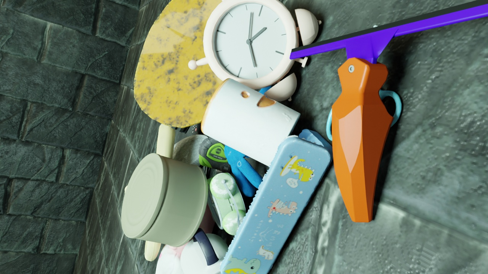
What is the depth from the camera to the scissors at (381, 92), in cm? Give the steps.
Opposite edges: (392, 36), (328, 116)
True size parallel to the image plane ≈ 11.0 cm
Size in the image = sqrt((392 - 328)^2 + (116 - 36)^2) = 102 px
Focal length ≈ 350 px
Distance from the camera = focal length * true size / size in the image = 350 * 11.0 / 102 = 37.7 cm
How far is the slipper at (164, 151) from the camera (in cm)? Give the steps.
Opposite edges: (167, 125), (151, 261)
True size parallel to the image plane ≈ 25.4 cm
Size in the image = sqrt((167 - 151)^2 + (261 - 125)^2) = 137 px
Distance from the camera = focal length * true size / size in the image = 350 * 25.4 / 137 = 64.9 cm
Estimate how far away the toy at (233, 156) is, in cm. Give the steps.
Opposite edges: (260, 89), (251, 197)
True size parallel to the image plane ≈ 17.0 cm
Size in the image = sqrt((260 - 251)^2 + (197 - 89)^2) = 108 px
Distance from the camera = focal length * true size / size in the image = 350 * 17.0 / 108 = 55.1 cm
